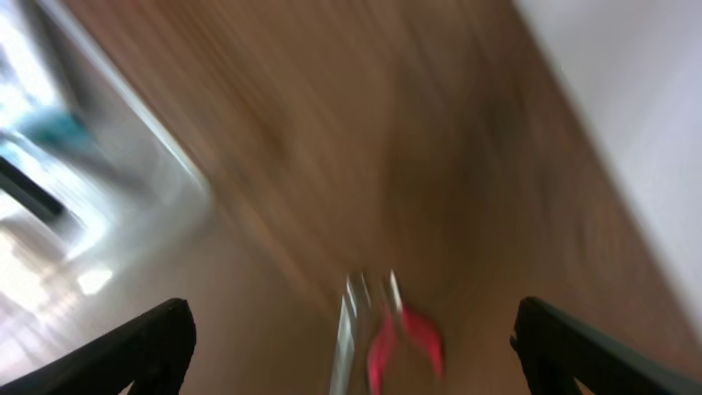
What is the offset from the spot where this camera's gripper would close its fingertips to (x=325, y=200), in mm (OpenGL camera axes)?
(-20, 31, -223)

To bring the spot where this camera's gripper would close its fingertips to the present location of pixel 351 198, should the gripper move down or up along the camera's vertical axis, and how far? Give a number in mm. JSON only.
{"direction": "up", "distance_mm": 33}

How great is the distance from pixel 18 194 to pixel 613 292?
597 millimetres

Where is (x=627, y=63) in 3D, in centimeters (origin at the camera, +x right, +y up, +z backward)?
(23.3, 11.0, -29.3)

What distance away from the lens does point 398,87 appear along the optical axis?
0.327 meters

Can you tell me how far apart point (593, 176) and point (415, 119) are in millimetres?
232

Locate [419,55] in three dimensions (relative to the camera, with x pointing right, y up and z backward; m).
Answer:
(0.067, 0.131, -0.330)

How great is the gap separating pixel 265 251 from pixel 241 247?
0.068 ft

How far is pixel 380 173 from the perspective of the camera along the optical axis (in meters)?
0.330

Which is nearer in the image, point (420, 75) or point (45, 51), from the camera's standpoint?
point (45, 51)

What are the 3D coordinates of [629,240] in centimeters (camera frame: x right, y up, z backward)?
(33.9, -5.4, -42.5)

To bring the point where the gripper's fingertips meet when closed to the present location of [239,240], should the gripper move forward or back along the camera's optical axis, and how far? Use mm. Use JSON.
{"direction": "forward", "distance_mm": 207}

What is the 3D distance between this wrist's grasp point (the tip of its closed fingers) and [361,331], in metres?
0.263

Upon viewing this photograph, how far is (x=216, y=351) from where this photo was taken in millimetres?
304

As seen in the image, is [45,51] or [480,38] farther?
[480,38]

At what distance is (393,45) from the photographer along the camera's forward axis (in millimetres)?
322

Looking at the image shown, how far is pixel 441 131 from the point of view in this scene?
13.50 inches

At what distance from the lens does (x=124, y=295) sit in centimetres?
28.0

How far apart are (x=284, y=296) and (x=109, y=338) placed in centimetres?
25.4

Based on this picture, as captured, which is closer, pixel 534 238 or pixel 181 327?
pixel 181 327

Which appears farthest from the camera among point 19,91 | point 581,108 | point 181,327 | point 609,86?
point 581,108

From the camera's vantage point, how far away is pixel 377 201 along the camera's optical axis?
13.07 inches

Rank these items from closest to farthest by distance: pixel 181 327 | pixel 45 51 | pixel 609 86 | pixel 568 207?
pixel 181 327, pixel 45 51, pixel 609 86, pixel 568 207

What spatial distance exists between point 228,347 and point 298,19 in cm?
28.6

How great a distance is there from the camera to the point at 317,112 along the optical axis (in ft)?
1.014

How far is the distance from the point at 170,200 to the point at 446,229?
25.3 centimetres

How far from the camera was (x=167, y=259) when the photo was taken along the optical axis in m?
0.287
